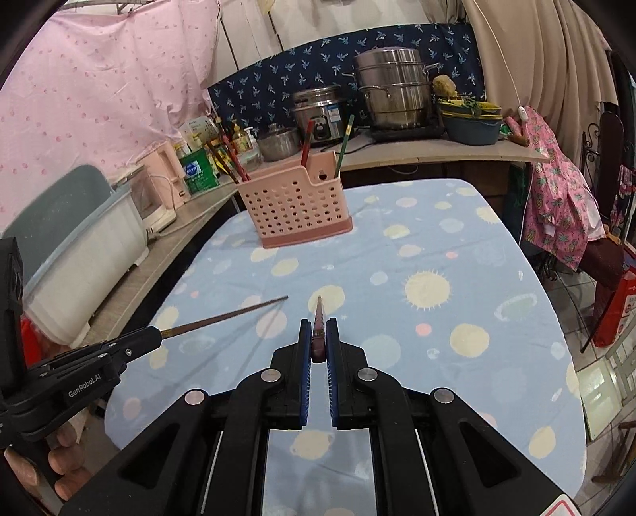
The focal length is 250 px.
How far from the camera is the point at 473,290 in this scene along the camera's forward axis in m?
0.273

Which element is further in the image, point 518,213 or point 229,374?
point 518,213

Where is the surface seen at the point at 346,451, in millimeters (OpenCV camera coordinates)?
(25, 171, 180)

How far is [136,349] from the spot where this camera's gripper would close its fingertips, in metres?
0.137

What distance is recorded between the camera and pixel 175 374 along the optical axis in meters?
0.295

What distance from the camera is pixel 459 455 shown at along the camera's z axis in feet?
0.130

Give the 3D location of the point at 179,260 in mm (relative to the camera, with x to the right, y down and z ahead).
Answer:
(-345, -14, 537)

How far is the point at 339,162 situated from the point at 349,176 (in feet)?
1.039

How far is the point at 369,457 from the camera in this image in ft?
0.557

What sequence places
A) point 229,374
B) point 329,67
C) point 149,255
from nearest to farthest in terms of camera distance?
point 229,374 → point 149,255 → point 329,67

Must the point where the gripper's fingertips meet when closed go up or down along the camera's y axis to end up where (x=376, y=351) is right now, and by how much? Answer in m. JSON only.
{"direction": "down", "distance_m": 0.057}

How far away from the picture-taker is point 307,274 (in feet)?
1.278

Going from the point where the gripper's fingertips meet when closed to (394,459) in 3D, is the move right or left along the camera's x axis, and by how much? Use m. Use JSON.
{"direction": "right", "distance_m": 0.016}

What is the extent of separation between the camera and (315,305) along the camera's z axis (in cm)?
33.7

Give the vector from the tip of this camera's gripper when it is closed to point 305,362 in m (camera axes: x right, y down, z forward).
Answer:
(-0.006, -0.001, -0.043)

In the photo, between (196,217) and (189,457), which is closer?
(189,457)

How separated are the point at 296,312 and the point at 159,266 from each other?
13.17 inches

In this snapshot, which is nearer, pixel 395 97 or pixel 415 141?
pixel 395 97

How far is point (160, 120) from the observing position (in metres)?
0.789

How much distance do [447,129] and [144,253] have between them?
1.016m

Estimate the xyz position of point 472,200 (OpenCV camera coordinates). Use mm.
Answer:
(318, -138, 430)

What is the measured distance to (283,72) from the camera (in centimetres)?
93.8

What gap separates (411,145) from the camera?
721 mm

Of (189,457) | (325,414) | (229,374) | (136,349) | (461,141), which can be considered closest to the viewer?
(189,457)

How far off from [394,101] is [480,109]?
0.299 metres

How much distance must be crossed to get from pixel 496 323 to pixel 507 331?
0.058 feet

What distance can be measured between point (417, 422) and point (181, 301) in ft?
1.570
